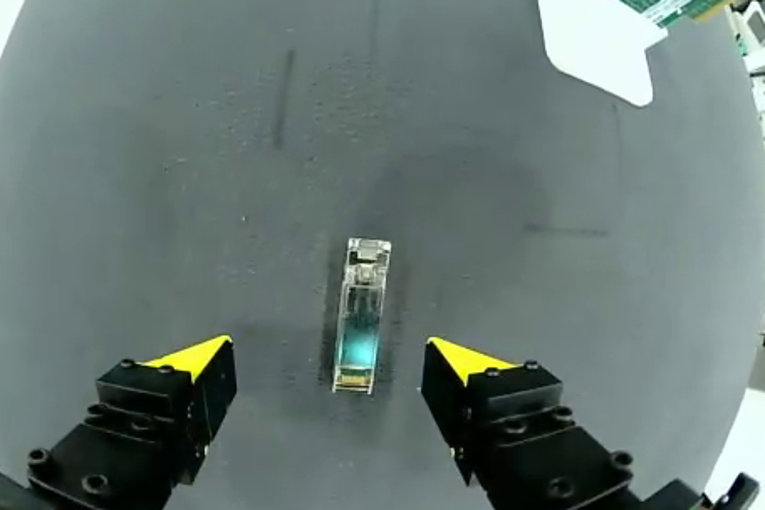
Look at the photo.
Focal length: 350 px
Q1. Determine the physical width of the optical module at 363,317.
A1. Best guess: 1.5 centimeters.

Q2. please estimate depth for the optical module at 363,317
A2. I'd say 11.7 centimeters.

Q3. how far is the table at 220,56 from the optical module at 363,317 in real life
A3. Somewhere around 11.6 centimeters.

